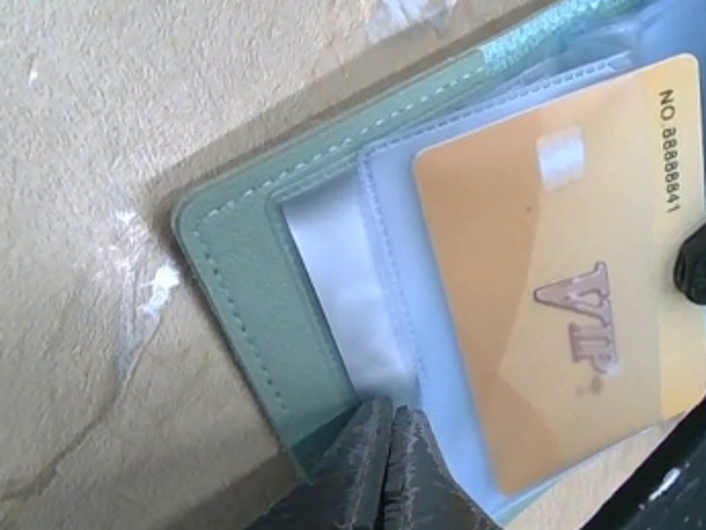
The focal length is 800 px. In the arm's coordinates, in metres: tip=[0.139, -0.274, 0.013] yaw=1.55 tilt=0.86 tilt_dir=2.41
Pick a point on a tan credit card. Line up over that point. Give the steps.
Tan credit card: pixel (565, 205)
Where the gripper would land: (372, 414)
Error right in the picture ≈ 0.030 m
Error up in the picture ≈ 0.040 m
Picture right, in the arm's axes = (cos(yaw), sin(yaw)) = (cos(1.55), sin(1.55)) = (0.021, 1.000)
Picture up, in the arm's axes = (-sin(yaw), cos(yaw)) = (-1.000, 0.021)
Move = error right · picture right + error up · picture up = 0.030 · (0.021, 1.000) + 0.040 · (-1.000, 0.021) = (-0.039, 0.031) m
New position = tip + move = (0.139, -0.274) + (-0.039, 0.031) = (0.100, -0.243) m
Distance to move = √((-0.039)² + 0.031²) = 0.050 m
Lined up before moving (within 0.02 m)? 0.050 ≥ 0.02, so no
